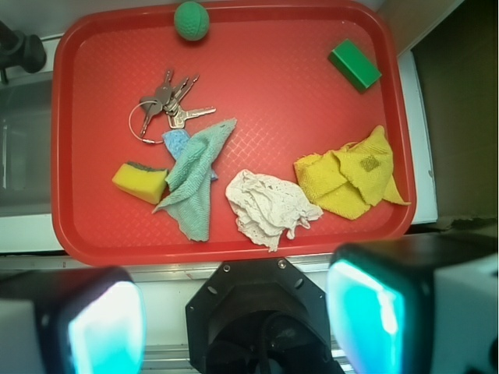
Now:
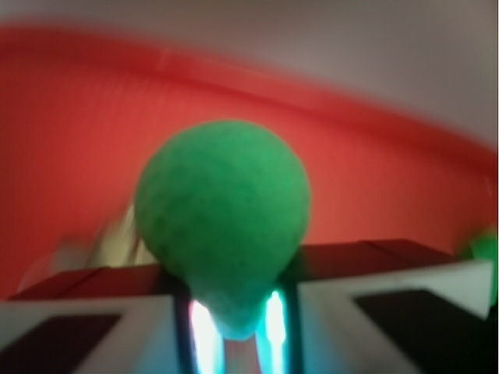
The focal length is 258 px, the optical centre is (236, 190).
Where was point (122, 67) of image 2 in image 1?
[162, 14]
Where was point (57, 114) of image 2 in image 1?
[141, 38]
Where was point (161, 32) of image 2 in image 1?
out of view
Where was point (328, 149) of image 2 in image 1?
[261, 28]
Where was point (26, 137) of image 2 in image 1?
[130, 49]
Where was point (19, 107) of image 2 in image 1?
[124, 39]
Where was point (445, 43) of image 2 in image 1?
out of view
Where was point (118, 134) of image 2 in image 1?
[167, 40]
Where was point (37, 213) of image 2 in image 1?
[141, 76]
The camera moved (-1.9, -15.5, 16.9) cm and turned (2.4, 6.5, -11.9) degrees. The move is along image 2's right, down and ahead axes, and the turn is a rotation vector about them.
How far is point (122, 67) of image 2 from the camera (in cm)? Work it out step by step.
In image 1: (162, 14)
Lens distortion: too large to triangulate
Estimated depth: about 12.9 cm
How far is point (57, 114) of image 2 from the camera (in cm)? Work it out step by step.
In image 1: (141, 38)
Lens distortion: too large to triangulate
Estimated depth: about 12.2 cm
